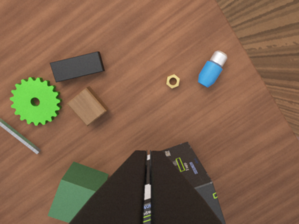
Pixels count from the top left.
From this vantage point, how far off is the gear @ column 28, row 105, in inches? It's 9.2 in away.
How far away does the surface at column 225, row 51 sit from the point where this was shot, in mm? Roughly 239 mm.
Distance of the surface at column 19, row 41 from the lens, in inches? That's 9.0 in.
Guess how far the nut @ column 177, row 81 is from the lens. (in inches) The depth is 9.3 in.
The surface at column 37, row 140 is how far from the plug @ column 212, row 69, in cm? About 20.1 cm, straight-line.
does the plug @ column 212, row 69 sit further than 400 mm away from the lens no
